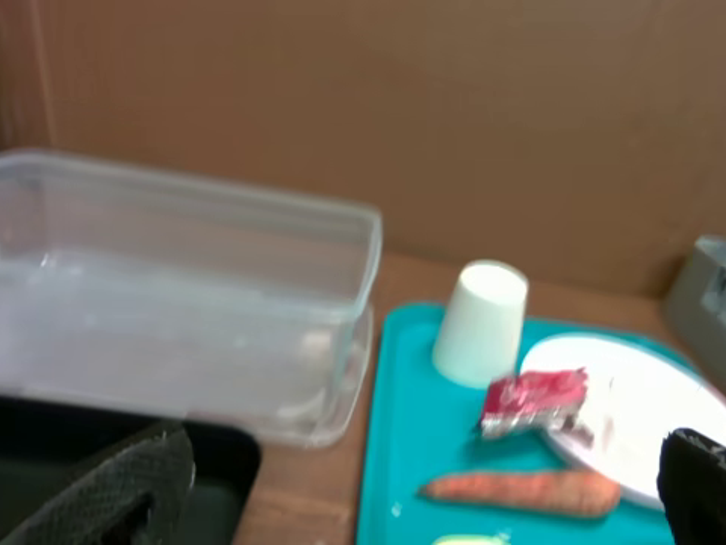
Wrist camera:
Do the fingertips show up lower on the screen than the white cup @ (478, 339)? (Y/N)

Y

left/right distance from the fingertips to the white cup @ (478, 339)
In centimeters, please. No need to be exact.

Right: 4 centimeters

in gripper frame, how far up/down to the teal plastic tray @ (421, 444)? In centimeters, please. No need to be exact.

Down: 18 centimeters

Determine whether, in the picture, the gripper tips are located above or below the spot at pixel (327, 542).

Above

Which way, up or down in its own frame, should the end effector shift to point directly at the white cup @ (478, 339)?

Down

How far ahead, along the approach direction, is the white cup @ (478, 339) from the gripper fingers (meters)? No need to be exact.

Roughly 0.26 meters

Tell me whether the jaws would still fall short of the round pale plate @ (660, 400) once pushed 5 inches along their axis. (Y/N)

Y

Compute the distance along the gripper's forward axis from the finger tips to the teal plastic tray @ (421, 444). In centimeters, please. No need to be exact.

Roughly 18 centimeters

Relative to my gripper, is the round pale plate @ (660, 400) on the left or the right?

Right

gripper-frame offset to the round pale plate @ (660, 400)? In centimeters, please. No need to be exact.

Right: 20 centimeters, down: 21 centimeters and forward: 26 centimeters

